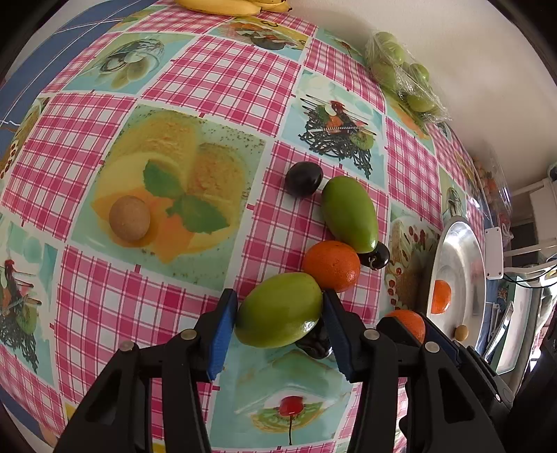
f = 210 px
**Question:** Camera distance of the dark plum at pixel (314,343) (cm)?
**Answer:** approximately 11.9 cm

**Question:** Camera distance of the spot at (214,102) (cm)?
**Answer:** approximately 14.2 cm

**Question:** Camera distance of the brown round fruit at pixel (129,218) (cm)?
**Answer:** approximately 9.3 cm

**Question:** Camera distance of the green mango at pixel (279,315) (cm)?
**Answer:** approximately 10.1 cm

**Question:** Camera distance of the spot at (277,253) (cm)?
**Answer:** approximately 14.2 cm

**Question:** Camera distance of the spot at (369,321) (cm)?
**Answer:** approximately 16.0 cm

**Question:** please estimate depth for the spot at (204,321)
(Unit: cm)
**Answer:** approximately 8.7 cm

